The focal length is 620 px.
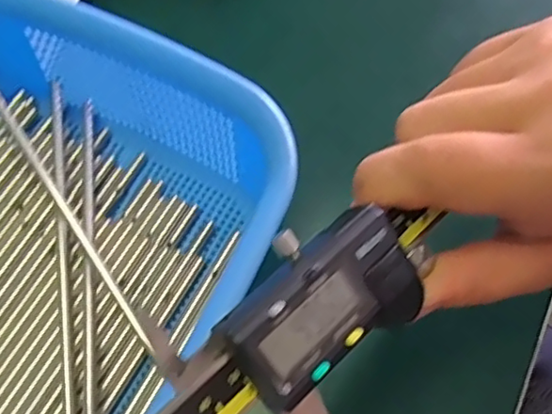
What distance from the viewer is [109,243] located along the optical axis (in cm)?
32.0

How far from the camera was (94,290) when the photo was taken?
302mm

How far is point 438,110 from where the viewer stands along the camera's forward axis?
19.1cm

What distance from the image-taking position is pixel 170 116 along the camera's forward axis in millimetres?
345

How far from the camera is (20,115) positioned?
352 mm

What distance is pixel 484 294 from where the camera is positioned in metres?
0.191

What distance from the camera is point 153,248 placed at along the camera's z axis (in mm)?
316

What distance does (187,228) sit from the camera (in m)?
0.325

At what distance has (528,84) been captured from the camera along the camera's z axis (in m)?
0.180
